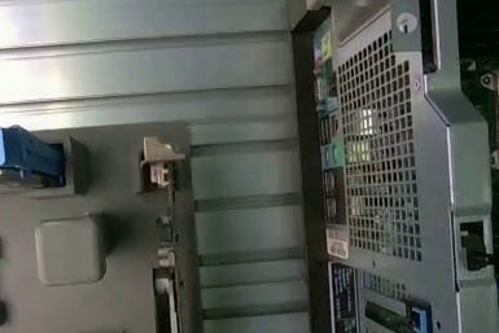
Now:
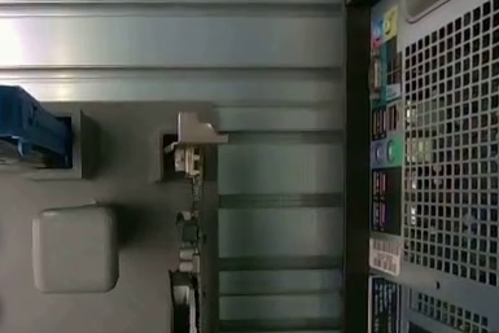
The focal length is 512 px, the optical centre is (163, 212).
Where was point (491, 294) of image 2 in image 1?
[406, 266]
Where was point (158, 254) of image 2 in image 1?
[144, 255]
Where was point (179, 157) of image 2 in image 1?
[153, 171]
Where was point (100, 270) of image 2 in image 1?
[92, 270]
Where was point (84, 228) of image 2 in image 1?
[78, 236]
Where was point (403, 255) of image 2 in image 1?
[350, 241]
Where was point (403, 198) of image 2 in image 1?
[346, 193]
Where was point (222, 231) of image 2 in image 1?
[199, 231]
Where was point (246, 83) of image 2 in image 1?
[212, 103]
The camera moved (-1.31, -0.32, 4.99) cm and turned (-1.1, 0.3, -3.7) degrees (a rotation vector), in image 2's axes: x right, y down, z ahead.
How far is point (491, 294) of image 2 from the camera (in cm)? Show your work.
In image 1: (406, 266)
Lens distortion: too large to triangulate
Estimated depth ≈ 19.6 cm
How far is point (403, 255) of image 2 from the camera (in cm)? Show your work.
In image 1: (350, 241)
Lens distortion: small
With the camera's turn undone = (350, 241) rotated by (1.1, -0.3, 3.7) degrees = (345, 243)
Disparity in x = 345 - 403 = -58 px
Pixels from centre = 345 - 163 = 182 px
Depth = (focal length · move right - pixels from centre · move ahead) / disparity = (512 · (-1.31) - 182 · 4.99) / (-58) = (-670.72 - 908.18) / (-58) = -1578.9 / (-58) = 27.2 cm
